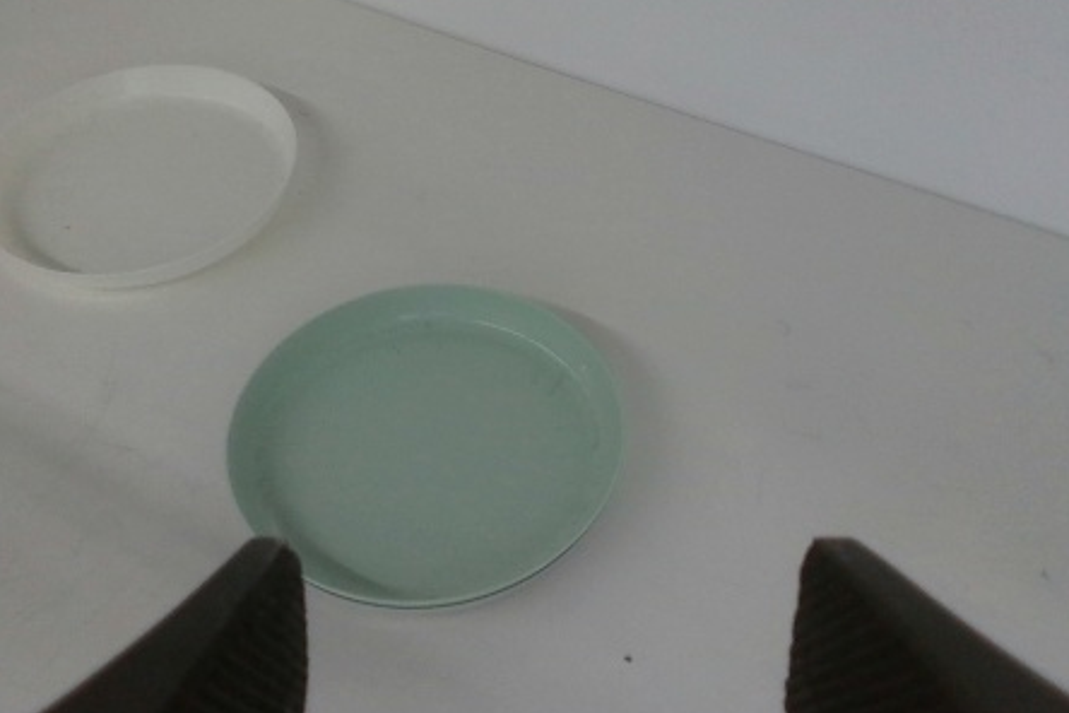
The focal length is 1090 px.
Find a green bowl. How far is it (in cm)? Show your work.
Position in the image: (424, 446)
Endpoints: (227, 446), (622, 446)
Apparent size = 622 - 227 = 395 px
Physical size ≈ 18.3 cm
Depth = focal length × physical size / apparent size = 1090 × 18.3 / 395 = 50.5 cm
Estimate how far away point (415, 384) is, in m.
0.543
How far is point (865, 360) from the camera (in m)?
0.541
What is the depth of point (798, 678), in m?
0.116
